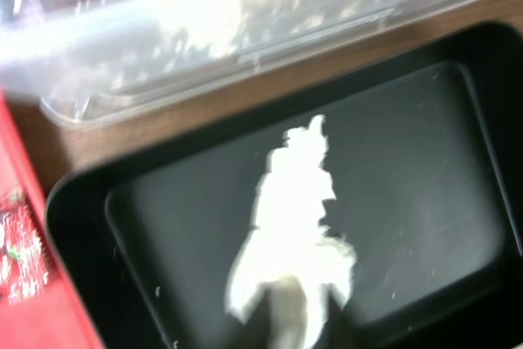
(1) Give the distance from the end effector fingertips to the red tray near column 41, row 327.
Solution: 17.9 centimetres
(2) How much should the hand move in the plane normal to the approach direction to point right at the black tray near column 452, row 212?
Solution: right 10.7 centimetres; down 4.4 centimetres
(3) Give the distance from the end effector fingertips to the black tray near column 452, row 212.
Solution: 17.0 centimetres
